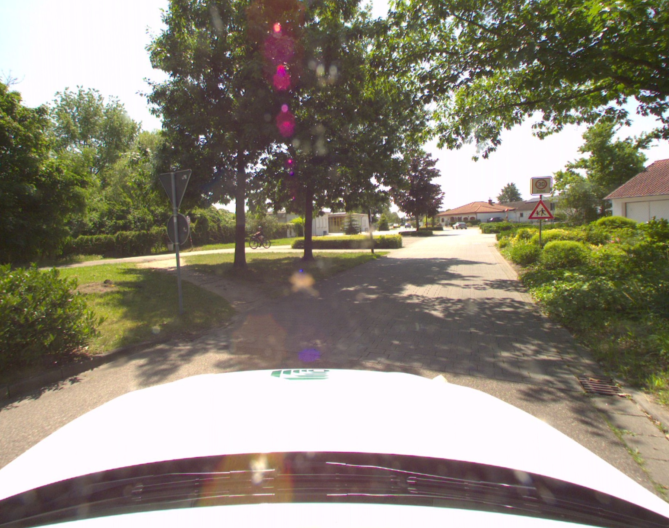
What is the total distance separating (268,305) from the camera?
764 cm

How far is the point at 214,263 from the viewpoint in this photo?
50.3ft

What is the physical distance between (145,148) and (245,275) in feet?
16.1

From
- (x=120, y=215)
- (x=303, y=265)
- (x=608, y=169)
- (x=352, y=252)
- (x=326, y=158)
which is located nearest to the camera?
(x=326, y=158)

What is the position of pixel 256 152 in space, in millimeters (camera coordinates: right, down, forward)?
(-2479, -3449, 10849)

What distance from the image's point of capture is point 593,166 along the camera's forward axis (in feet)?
102

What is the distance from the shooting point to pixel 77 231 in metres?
23.0

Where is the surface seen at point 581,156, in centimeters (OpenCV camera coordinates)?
(2147, -948, 3372)

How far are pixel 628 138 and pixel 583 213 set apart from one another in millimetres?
6963

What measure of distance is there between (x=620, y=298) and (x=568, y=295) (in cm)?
63

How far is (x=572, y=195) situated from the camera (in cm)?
3198

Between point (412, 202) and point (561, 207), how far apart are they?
14.9 metres

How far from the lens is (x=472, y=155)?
494 inches

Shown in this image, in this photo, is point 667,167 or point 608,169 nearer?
point 667,167

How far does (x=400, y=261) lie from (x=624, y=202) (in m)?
21.1

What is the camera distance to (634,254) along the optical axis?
861cm

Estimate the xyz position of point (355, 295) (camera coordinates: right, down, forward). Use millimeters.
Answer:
(417, 688, 8285)

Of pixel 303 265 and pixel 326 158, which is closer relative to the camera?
pixel 326 158

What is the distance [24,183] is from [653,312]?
19.4 metres

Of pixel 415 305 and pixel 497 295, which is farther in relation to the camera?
pixel 497 295

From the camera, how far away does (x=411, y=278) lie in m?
10.6

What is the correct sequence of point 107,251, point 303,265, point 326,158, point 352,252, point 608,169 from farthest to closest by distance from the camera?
point 608,169 > point 107,251 > point 352,252 > point 303,265 > point 326,158

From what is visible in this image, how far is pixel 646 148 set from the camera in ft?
98.5
